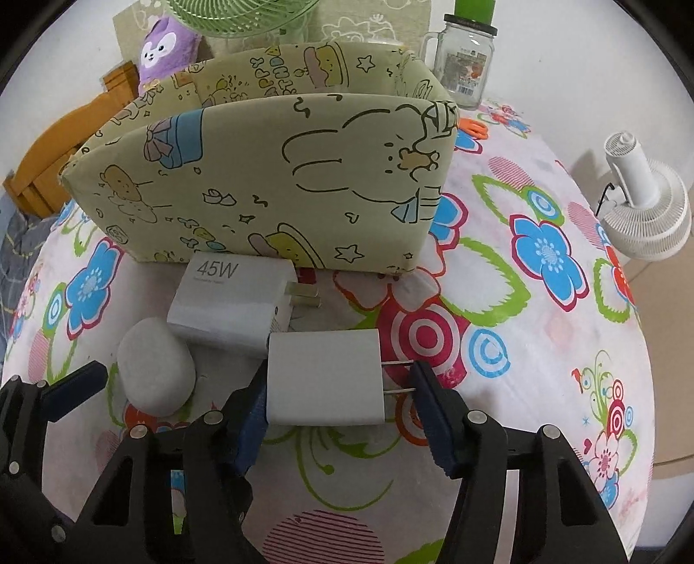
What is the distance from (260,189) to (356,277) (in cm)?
7.4

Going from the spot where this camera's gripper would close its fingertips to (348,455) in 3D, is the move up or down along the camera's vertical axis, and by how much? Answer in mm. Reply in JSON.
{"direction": "down", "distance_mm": 34}

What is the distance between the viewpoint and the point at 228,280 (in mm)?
117

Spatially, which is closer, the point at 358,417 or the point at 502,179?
the point at 358,417

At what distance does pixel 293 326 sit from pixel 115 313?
13.5 cm

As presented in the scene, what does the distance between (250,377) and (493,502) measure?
11.3cm

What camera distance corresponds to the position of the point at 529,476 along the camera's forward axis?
51 mm

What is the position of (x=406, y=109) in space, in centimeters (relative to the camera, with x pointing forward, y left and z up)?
(6.2, -1.8, 5.4)

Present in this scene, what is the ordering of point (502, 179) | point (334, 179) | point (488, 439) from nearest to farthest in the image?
point (488, 439), point (334, 179), point (502, 179)

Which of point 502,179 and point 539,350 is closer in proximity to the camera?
point 539,350

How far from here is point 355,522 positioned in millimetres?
88

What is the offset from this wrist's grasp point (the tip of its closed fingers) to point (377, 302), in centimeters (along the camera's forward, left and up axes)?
(1.0, -1.6, 3.4)

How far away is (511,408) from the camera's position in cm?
11.0

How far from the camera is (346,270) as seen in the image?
0.14m

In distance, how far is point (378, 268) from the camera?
13.3 cm

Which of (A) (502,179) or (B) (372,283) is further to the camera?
(A) (502,179)

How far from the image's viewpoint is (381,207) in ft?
0.32

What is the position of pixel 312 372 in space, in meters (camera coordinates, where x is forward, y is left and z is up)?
(0.098, 0.012, -0.028)

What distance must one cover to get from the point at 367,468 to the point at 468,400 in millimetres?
58

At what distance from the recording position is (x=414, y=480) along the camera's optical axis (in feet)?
0.32

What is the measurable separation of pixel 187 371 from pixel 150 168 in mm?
94

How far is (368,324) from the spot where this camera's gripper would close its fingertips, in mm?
26

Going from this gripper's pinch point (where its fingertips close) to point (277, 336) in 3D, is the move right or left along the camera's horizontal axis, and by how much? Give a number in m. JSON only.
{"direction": "left", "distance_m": 0.028}

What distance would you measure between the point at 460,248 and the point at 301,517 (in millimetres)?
173

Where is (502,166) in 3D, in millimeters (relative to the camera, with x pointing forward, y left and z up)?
(206, -154, 128)

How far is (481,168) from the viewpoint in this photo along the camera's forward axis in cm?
20.0

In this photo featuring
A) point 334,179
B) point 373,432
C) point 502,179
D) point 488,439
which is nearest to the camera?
point 488,439
